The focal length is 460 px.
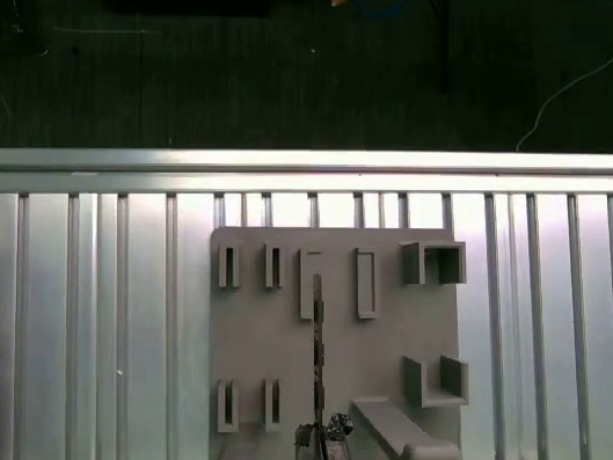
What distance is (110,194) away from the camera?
1.231 ft

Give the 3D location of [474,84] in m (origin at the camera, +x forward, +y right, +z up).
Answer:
(1.324, 0.472, 0.410)

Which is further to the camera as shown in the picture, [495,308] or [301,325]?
[495,308]

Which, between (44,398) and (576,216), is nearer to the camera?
(44,398)

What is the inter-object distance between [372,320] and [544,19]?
1380mm

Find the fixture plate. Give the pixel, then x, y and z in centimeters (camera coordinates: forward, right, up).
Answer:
[385,351], at (38.1, 6.6, -10.2)

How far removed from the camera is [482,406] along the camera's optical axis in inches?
15.51

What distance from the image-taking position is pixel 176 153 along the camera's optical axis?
385 mm

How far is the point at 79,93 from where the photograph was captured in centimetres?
116.5

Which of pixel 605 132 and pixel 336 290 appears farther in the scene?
pixel 605 132

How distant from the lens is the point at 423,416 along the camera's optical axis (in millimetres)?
379

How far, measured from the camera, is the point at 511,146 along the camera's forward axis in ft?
4.306

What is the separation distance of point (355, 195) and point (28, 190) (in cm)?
27.1

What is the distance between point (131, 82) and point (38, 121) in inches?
9.93

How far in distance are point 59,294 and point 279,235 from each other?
185 mm

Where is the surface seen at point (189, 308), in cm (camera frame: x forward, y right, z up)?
(37.1, -9.6, -6.5)

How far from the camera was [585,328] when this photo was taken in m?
0.414

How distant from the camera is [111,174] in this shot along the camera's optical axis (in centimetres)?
37.9
